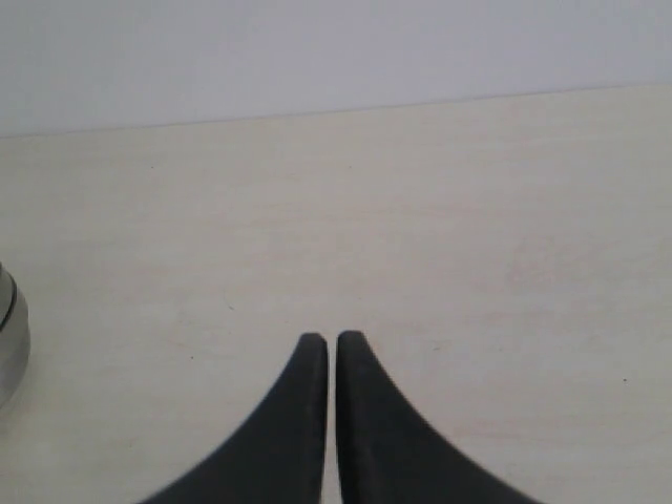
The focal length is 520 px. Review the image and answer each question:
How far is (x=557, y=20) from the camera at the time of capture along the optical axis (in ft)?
1.964

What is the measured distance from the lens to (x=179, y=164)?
58.3 cm

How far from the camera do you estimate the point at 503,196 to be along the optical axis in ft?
1.538

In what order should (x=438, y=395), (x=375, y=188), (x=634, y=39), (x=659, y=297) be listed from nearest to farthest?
1. (x=438, y=395)
2. (x=659, y=297)
3. (x=375, y=188)
4. (x=634, y=39)

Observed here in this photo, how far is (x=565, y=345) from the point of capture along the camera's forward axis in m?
0.332

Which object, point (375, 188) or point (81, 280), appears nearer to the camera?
point (81, 280)

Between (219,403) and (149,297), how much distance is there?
128 mm

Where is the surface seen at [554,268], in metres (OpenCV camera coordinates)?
(0.165, 0.028, 0.389)

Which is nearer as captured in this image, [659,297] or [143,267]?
[659,297]

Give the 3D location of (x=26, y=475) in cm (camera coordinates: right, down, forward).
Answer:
(-17.1, 13.5, 28.9)

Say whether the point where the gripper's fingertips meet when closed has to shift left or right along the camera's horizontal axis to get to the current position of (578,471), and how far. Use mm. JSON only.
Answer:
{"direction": "right", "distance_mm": 123}

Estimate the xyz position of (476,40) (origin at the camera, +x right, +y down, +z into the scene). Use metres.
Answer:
(0.165, -0.223, 0.609)

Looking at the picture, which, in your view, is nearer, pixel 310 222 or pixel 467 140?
pixel 310 222

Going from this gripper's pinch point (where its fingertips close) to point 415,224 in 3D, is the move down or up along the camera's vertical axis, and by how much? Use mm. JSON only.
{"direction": "up", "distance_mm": 38}

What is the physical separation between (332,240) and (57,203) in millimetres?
306

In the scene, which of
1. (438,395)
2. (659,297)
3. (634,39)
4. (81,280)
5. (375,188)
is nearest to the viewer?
(438,395)

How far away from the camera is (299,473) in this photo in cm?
6.5

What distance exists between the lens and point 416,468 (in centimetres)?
6.7

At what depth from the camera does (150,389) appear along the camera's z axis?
33.7 centimetres

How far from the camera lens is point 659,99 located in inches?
23.17

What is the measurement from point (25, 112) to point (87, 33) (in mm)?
144

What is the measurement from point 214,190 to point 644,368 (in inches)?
15.71

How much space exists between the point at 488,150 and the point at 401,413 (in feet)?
1.619

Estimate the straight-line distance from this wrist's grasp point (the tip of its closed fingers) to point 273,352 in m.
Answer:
0.240

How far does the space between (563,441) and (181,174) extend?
0.443 metres

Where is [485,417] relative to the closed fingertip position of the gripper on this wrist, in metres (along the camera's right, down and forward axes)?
(0.086, 0.073, 0.174)

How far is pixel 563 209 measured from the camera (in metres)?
0.446
